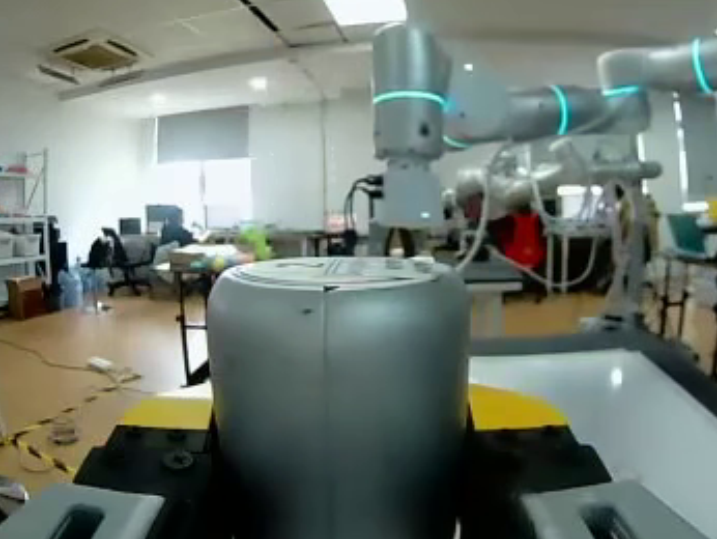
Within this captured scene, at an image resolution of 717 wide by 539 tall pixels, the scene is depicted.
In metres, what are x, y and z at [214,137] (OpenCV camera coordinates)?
(-1.754, -1.559, 4.943)

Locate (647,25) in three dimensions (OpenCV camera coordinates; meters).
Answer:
(2.703, -2.099, 2.915)

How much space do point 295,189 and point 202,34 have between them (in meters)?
2.112

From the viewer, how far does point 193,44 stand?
3.499 meters

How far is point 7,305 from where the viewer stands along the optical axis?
3.391m

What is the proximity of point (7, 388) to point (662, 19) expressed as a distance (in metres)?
5.682

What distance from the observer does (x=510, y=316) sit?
368.0cm

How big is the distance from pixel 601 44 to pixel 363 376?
4.654 meters

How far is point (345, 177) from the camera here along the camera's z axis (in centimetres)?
488.3

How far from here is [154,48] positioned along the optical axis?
3.443 metres

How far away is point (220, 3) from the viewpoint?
2739mm

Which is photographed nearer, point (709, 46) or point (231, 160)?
point (709, 46)

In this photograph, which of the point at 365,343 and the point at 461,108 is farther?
the point at 461,108

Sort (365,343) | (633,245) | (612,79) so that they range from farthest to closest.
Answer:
(633,245) → (612,79) → (365,343)

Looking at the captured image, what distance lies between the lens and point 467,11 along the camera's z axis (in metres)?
3.088

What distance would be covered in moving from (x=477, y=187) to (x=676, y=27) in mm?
3286

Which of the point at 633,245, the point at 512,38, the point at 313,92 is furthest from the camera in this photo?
the point at 313,92

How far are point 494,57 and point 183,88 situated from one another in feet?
11.173

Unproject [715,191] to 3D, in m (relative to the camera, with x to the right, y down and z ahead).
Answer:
(3.993, -0.667, 3.641)

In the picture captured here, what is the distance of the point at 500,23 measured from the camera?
10.754 feet

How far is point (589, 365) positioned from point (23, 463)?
202.1cm

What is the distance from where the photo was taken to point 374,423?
7.3 cm
